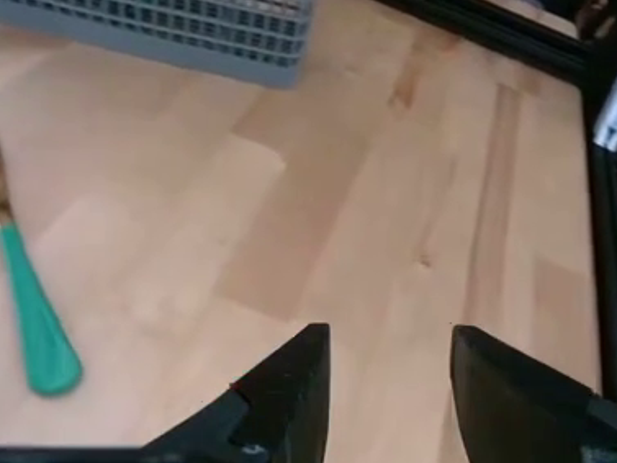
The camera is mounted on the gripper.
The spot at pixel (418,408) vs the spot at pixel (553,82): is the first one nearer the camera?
Yes.
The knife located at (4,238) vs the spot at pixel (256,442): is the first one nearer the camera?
No.
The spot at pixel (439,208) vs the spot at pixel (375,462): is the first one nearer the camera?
No.
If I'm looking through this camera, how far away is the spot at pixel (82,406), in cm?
23 centimeters.
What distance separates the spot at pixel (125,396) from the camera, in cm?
24 centimeters.
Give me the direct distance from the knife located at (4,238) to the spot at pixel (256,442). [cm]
27 centimeters.
